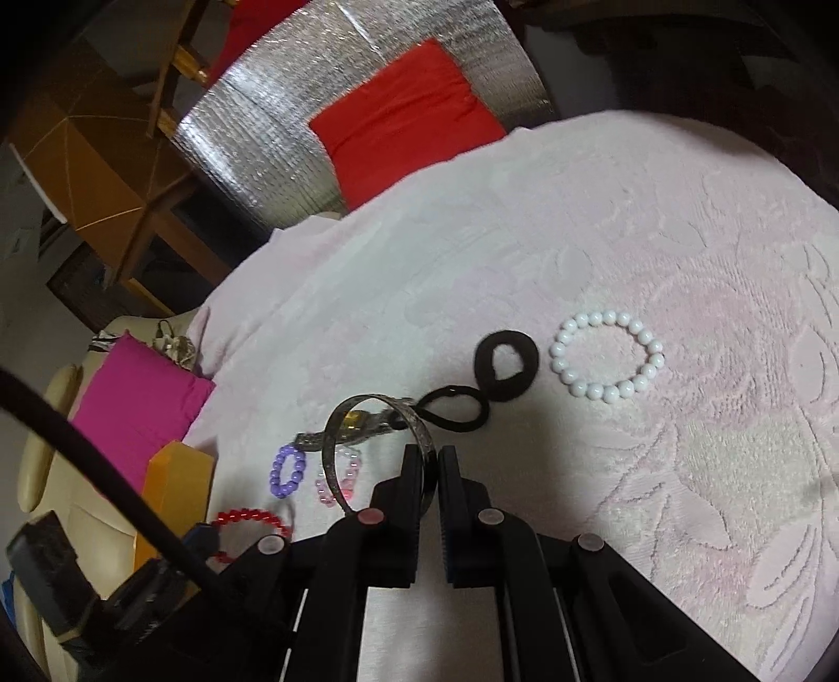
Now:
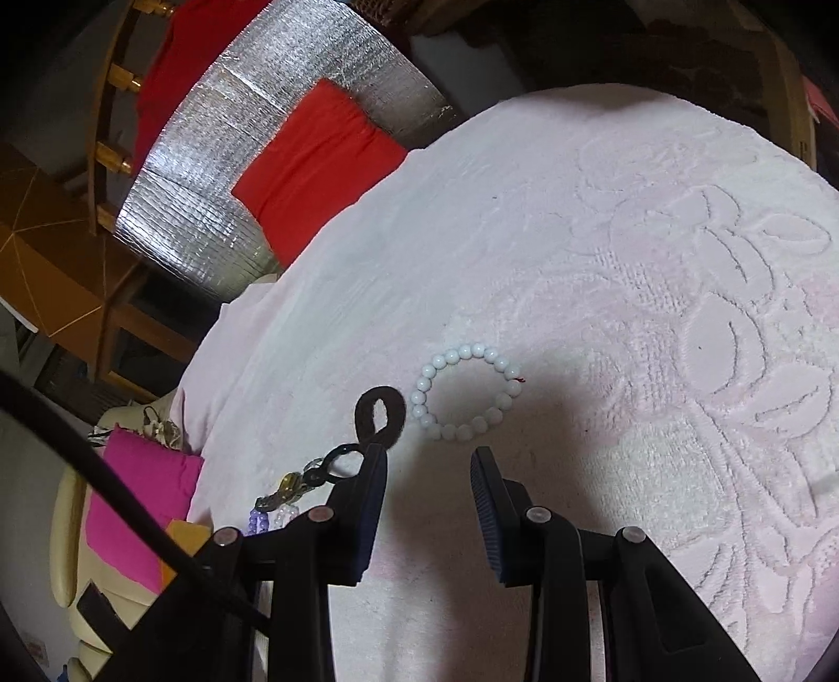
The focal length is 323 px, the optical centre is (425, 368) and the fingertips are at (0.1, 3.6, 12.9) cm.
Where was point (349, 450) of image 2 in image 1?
[459, 392]
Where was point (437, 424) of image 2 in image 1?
[581, 380]
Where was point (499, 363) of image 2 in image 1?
[645, 336]
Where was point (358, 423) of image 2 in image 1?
[479, 364]
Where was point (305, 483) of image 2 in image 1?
[385, 423]
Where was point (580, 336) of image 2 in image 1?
[714, 330]
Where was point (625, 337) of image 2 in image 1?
[750, 341]
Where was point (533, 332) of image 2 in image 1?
[671, 317]
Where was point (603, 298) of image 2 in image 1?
[733, 305]
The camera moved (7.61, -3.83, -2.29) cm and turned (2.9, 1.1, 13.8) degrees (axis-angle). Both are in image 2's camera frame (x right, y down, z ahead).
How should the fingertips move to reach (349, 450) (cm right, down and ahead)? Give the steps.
Same point in image 1: (459, 392)
Lens distortion: small
With the camera's turn undone = (459, 392) rotated by (-2.9, -1.1, -13.8) degrees = (460, 400)
Shift in x = 460 − 349 = 111 px
Pixels from centre = 460 − 425 = 35 px
Depth = (focal length × move right − pixels from centre × move ahead) ÷ shift = (323 × 7.61 − 35 × (-2.29)) ÷ 111 = (2458.03 − (-80.15)) ÷ 111 = 2538.18 ÷ 111 = 22.9 cm
Right of the camera ≈ -5.6 cm
Down from the camera ≈ 6.0 cm
From the fingertips = (right, down, depth) − fingertips = (-5.6, 6.0, 22.9) − (0.1, 3.6, 12.9) = (-5.7, 2.4, 10.0) cm
Between the fingers? no
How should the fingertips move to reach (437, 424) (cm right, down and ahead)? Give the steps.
Same point in image 1: (581, 380)
Lens distortion: too large to triangulate
Depth ≈ 19.2 cm
Right of the camera = (x − centre x) × depth ÷ focal length = (437 − 425) × 19.2 ÷ 323 = 0.7 cm
Down from the camera = (y − centre y) × depth ÷ focal length = (424 − 368) × 19.2 ÷ 323 = 3.3 cm
From the fingertips = (right, down, depth) − fingertips = (0.7, 3.3, 19.2) − (0.1, 3.6, 12.9) = (0.6, -0.3, 6.3) cm
Between the fingers? no
